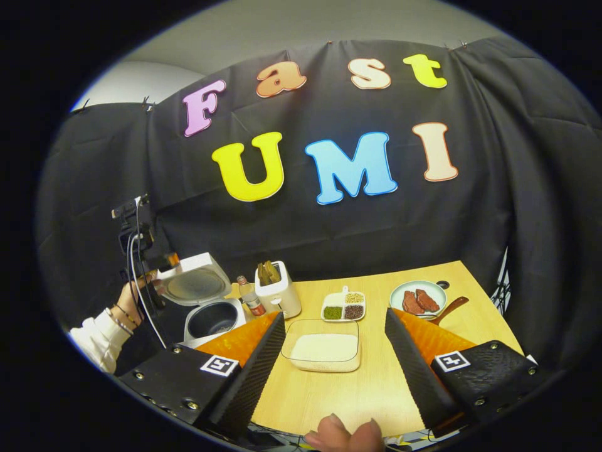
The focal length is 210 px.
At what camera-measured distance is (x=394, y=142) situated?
27.86 inches

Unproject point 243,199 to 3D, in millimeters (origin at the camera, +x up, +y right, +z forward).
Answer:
(134, -259, 874)

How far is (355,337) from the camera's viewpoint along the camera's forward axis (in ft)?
1.655

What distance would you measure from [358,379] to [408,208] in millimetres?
767

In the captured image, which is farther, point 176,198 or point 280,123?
point 176,198

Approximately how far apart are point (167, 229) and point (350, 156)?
101.9cm

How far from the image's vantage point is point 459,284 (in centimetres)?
55.3

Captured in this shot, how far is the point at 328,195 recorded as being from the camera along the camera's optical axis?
32.89 inches

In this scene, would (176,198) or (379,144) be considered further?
(176,198)

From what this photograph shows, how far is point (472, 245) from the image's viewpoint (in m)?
0.711

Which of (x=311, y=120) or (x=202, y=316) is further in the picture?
(x=311, y=120)

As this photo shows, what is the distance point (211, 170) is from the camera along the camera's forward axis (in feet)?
2.729

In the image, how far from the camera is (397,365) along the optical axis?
0.366m

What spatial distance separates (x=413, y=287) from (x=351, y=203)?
467 millimetres

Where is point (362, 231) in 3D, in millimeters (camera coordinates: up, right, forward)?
(-26, 271, 861)

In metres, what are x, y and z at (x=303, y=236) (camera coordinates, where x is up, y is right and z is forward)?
(-0.053, 0.009, 0.914)

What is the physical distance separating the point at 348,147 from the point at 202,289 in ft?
2.668

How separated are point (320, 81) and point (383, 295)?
1054 mm

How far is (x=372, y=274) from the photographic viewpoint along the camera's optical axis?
36.03 inches

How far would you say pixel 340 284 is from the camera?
2.682ft

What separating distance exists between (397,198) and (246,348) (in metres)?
0.849
